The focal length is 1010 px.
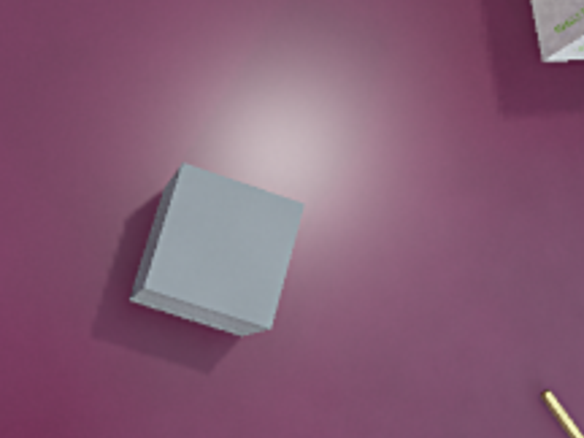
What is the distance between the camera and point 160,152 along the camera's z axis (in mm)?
261

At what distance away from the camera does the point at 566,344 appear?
28.2cm

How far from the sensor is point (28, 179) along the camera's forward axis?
0.251 m

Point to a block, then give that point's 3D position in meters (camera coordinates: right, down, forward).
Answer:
[217,252], at (-0.017, 0.008, 0.230)

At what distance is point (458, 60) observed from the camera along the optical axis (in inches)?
11.35

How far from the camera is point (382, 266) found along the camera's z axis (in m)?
0.272

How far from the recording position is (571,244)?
287mm

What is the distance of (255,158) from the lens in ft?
0.878
